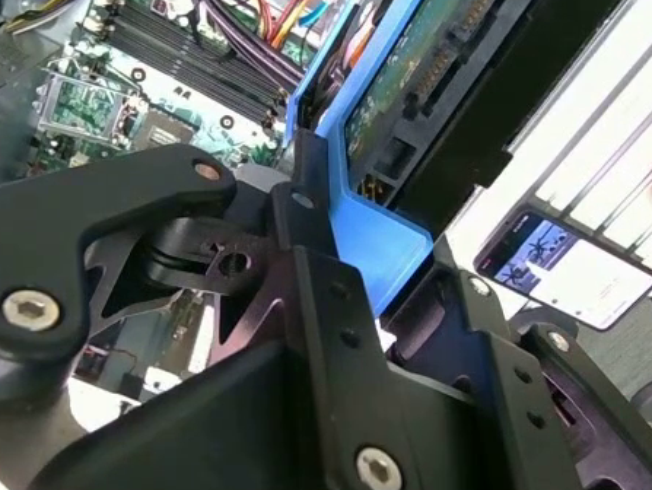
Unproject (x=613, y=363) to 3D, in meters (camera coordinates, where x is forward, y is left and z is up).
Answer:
(1.791, -0.882, -0.364)

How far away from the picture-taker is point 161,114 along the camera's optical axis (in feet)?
1.455

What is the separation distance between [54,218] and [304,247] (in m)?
0.038

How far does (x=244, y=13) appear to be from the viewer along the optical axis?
15.99 inches

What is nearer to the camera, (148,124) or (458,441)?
(458,441)

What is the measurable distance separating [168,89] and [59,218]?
0.381 metres

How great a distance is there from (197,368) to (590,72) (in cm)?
38.8

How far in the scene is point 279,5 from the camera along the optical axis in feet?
1.375

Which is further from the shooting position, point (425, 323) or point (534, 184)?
point (534, 184)

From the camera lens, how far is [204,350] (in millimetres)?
485

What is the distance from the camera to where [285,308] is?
0.290ft

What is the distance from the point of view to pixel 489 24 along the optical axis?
0.114 metres

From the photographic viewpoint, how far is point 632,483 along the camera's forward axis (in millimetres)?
95

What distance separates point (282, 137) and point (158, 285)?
0.358 metres

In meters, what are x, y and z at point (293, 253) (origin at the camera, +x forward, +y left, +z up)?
(0.093, 0.005, -0.001)

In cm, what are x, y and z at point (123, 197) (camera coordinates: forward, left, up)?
(9.0, 3.2, 0.7)

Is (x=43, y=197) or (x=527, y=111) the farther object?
(x=527, y=111)

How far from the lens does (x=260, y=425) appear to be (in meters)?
0.071

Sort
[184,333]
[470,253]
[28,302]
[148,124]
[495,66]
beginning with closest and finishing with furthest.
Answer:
[28,302] → [495,66] → [148,124] → [184,333] → [470,253]

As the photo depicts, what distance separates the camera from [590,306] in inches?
21.89

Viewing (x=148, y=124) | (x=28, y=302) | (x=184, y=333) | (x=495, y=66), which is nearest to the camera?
(x=28, y=302)

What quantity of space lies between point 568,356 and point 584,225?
0.445 meters

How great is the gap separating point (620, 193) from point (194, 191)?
19.32 inches
